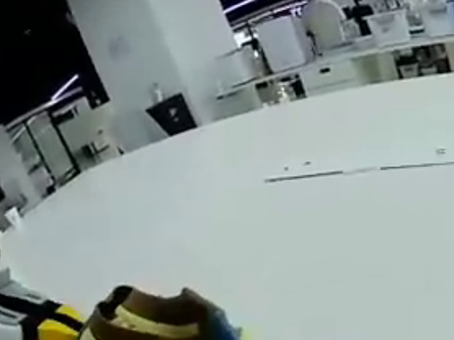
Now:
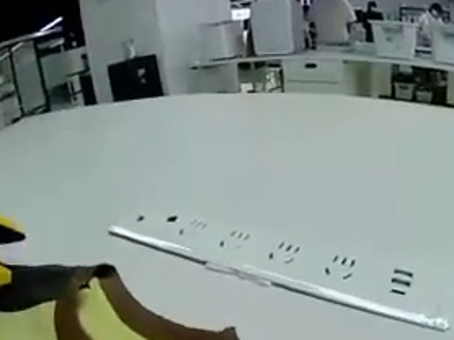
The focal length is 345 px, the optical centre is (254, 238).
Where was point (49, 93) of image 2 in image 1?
[75, 157]
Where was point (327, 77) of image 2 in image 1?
[341, 77]
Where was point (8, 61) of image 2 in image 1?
[27, 135]
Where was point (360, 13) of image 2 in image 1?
[348, 10]
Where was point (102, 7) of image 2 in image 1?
[116, 61]
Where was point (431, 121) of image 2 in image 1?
[437, 89]
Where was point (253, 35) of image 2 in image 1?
[266, 55]
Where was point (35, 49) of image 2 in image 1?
[50, 118]
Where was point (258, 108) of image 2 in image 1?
[310, 107]
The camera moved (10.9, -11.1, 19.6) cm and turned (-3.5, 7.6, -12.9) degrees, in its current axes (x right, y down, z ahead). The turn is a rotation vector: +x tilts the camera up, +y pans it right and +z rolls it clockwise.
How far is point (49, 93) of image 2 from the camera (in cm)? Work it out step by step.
In image 1: (75, 157)
Lens distortion: too large to triangulate
Depth ≈ 465.0 cm
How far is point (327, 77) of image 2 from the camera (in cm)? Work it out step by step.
In image 1: (341, 77)
Lens distortion: too large to triangulate
Depth ≈ 190.7 cm
